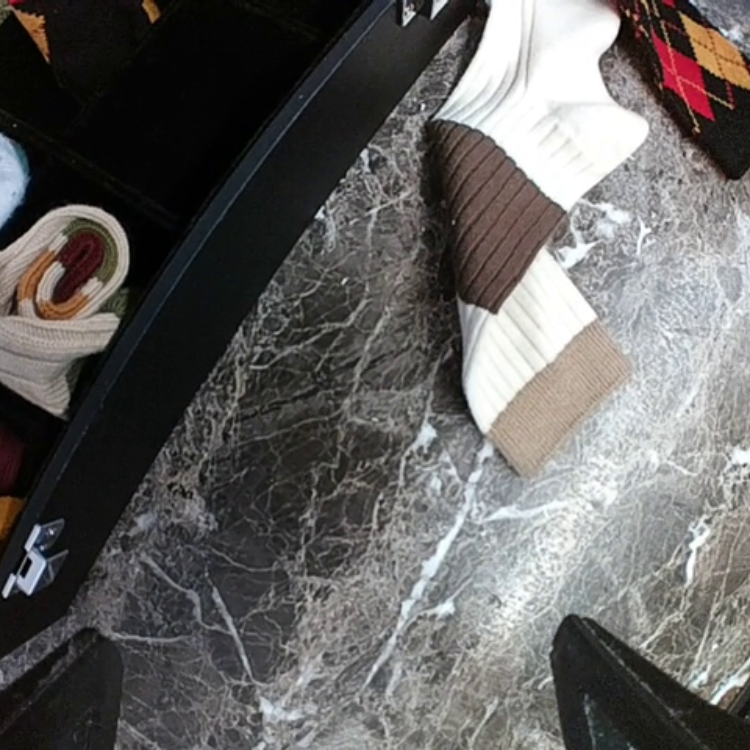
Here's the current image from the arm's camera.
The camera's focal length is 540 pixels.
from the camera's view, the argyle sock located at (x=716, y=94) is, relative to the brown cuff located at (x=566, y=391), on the right.
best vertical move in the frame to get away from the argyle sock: down
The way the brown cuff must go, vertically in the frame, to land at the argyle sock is up.
